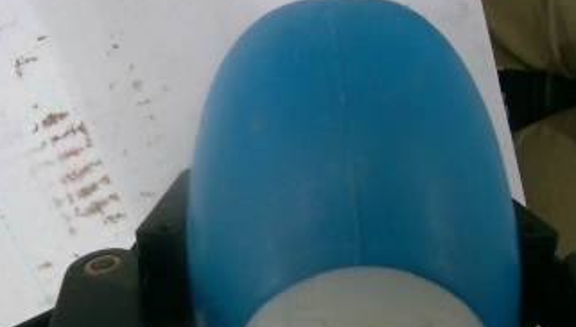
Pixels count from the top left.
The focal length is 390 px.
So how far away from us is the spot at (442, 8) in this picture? 20.8 centimeters.
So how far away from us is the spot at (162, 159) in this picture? 23.0 centimeters.
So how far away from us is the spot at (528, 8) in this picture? 32.2 centimeters.
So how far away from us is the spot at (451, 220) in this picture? 6.9 centimeters.
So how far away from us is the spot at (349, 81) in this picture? 7.6 centimeters.
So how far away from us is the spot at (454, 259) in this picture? 6.8 centimeters.
